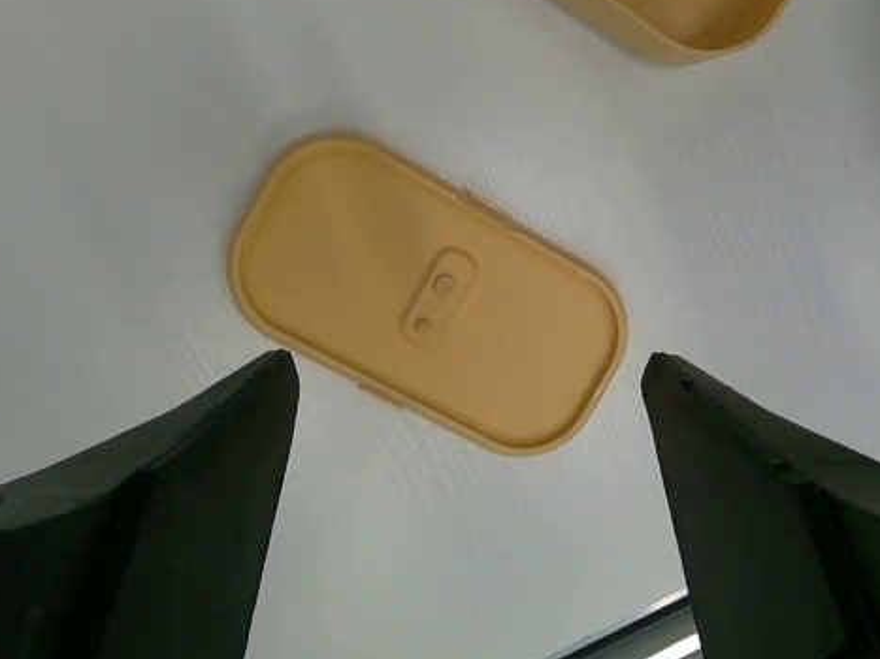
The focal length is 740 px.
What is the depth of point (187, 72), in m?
0.317
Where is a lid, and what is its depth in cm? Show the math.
Position in the image: (375, 268)
Edge pixels: (256, 202), (599, 392)
Size in pixels = √((599 - 256)² + (392 - 202)²) = 392 px
Real size ≈ 18.1 cm
Distance = focal length · real size / size in pixels = 740 · 18.1 / 392 = 34.2 cm
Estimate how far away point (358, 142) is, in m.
0.324
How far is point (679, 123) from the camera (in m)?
0.350
